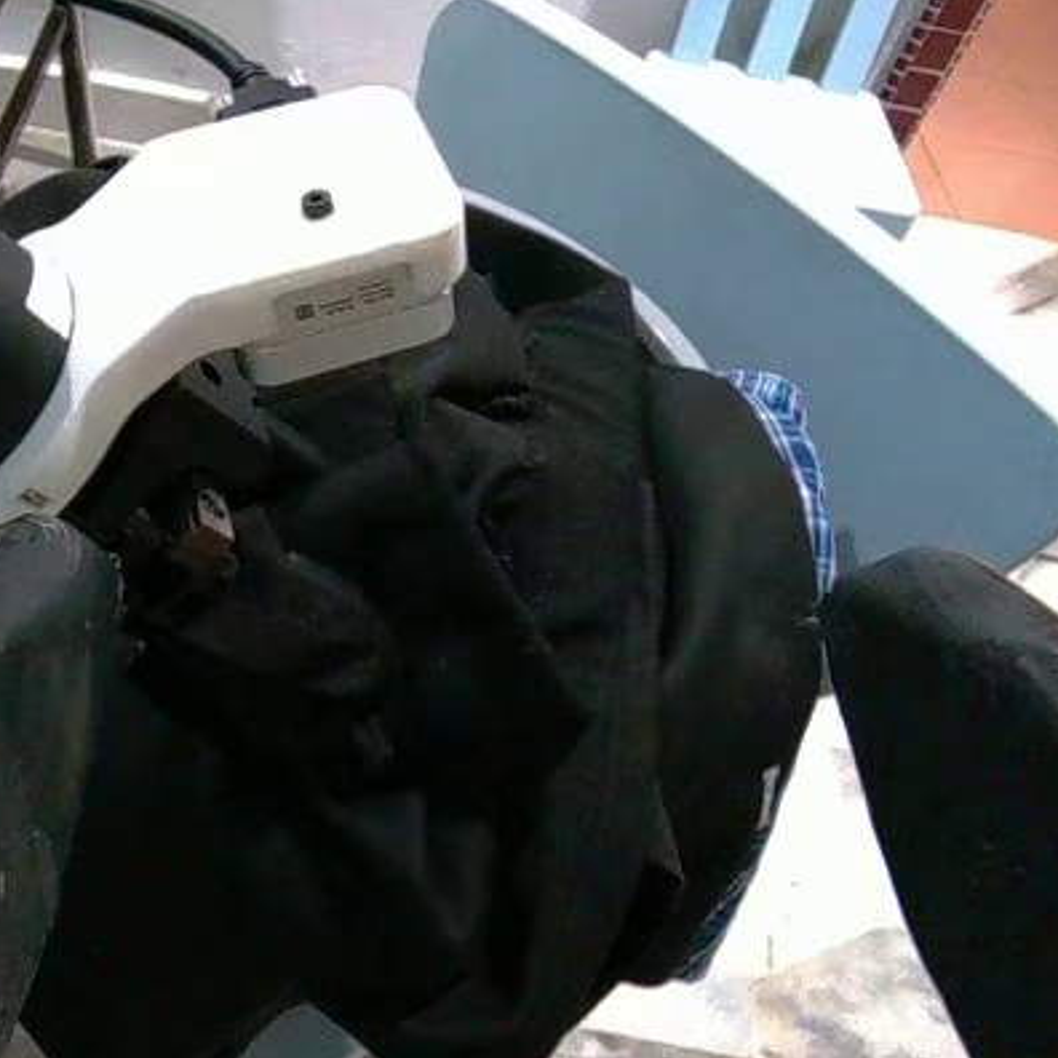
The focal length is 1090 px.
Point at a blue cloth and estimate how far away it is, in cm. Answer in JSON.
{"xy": [773, 396], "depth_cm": 37.8}
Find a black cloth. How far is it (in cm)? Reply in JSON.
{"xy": [442, 784], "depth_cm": 28.6}
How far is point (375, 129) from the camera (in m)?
0.20
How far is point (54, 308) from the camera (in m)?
0.19
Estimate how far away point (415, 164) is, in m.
0.19
